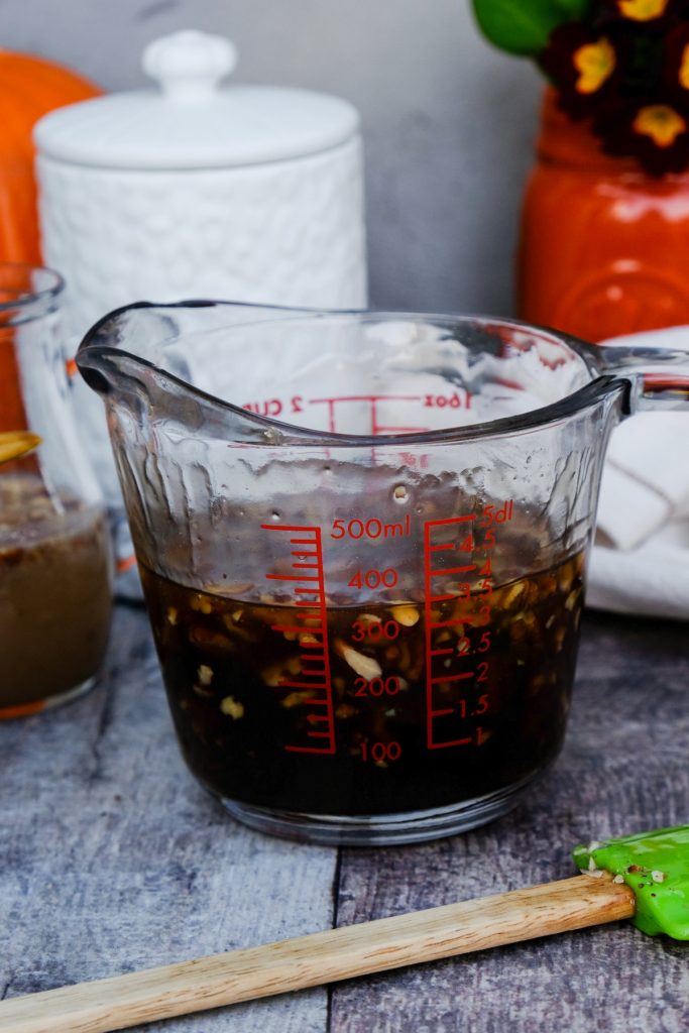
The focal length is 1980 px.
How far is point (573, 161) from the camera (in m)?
0.738
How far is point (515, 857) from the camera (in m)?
0.566
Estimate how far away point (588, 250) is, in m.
0.740
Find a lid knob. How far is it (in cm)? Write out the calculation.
Pixel: (189, 63)
Edge pixels: (143, 67), (235, 59)
Size in pixels = √((235 − 143)² + (67 − 59)²) = 92 px
Actual size ≈ 3.2 cm
Depth = focal length × actual size ÷ size in pixels = 1980 × 3.2 ÷ 92 = 68.9 cm
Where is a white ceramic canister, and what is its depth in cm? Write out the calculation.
Pixel: (200, 201)
Edge pixels: (46, 258), (356, 134)
Size in pixels = √((356 − 46)² + (258 − 134)²) = 334 px
Actual size ≈ 11.5 cm
Depth = focal length × actual size ÷ size in pixels = 1980 × 11.5 ÷ 334 = 68.2 cm
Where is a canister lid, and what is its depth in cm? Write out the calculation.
Pixel: (196, 117)
Edge pixels: (37, 123), (353, 108)
Size in pixels = √((353 − 37)² + (123 − 108)²) = 316 px
Actual size ≈ 10.9 cm
Depth = focal length × actual size ÷ size in pixels = 1980 × 10.9 ÷ 316 = 68.3 cm
